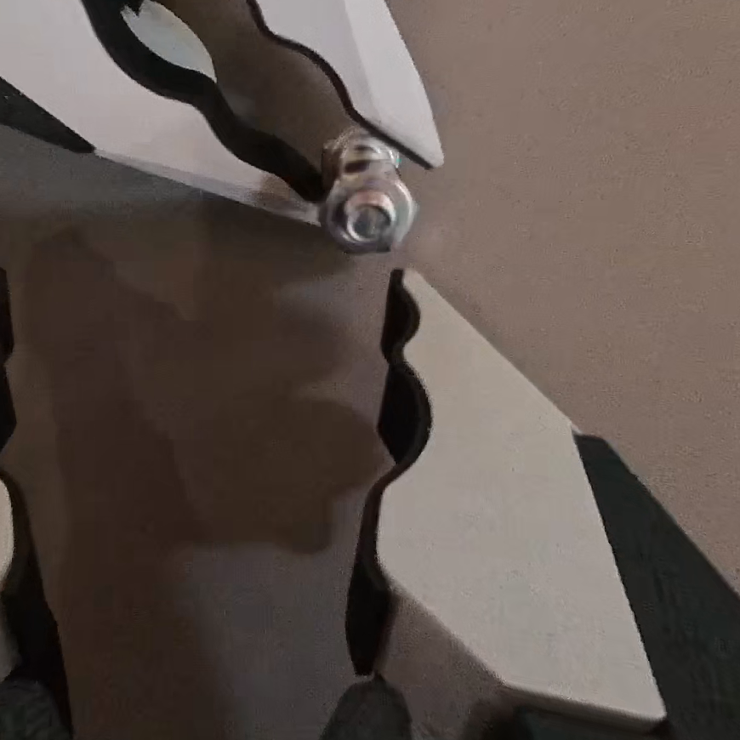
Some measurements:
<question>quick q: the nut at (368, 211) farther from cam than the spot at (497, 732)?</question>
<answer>Yes.</answer>
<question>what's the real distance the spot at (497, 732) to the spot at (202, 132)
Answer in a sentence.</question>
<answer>Measured in 3D, the distance from the spot at (497, 732) to the spot at (202, 132) is 117 mm.</answer>
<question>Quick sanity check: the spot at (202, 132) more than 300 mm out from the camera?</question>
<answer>No.</answer>
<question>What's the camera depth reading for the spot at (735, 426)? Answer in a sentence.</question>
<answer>The spot at (735, 426) appears at a camera distance of 172 mm.</answer>
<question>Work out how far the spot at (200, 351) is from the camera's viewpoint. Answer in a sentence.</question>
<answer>The spot at (200, 351) lies at roughly 160 mm from the camera.</answer>
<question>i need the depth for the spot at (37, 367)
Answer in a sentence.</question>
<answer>The spot at (37, 367) appears at a camera distance of 154 mm.</answer>
